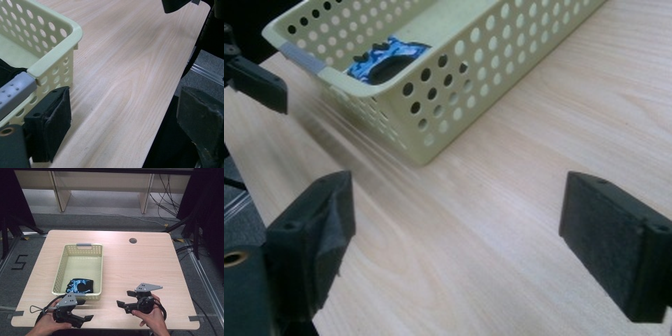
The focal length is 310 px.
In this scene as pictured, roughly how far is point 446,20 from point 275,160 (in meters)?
0.25

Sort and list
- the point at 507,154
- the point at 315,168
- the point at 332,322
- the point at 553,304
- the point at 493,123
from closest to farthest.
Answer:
the point at 553,304
the point at 332,322
the point at 507,154
the point at 493,123
the point at 315,168

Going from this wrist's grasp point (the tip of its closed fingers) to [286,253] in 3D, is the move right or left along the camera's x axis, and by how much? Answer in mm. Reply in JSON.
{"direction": "left", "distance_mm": 36}

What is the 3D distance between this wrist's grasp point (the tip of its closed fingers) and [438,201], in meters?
0.10

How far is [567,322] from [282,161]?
10.64 inches

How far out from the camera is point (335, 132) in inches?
11.47

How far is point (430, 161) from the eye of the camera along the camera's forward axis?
0.777 feet

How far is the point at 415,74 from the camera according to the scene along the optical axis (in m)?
0.18

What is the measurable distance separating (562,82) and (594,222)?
0.638ft

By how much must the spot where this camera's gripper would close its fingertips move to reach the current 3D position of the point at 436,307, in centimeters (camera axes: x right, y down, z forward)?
(-0.9, 7.3, 6.0)

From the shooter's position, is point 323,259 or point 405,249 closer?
point 323,259

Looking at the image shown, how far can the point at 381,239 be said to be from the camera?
20.7cm

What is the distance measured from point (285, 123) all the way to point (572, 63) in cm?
29.3

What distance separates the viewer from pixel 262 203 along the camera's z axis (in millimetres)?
260

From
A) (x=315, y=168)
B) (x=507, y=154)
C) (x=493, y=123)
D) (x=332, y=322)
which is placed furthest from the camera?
(x=315, y=168)

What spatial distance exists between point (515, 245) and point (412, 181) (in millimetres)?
90

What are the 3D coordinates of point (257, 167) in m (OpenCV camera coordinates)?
(-0.190, -0.001, 0.291)

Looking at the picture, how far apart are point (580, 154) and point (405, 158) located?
0.421 feet

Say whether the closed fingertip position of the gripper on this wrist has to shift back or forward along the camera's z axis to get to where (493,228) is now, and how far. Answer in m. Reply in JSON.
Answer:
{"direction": "forward", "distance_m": 0.079}

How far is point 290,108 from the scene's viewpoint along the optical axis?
33.9 centimetres

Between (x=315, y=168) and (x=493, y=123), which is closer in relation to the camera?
(x=493, y=123)

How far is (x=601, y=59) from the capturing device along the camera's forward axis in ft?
0.84

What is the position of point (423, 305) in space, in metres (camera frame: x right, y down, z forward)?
(-0.014, 0.079, 0.174)

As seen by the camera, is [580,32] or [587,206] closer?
[587,206]

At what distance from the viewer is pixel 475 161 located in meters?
0.23

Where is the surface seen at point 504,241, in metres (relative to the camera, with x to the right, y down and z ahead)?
(0.034, 0.044, 0.185)

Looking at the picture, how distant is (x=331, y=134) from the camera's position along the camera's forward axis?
0.29 m
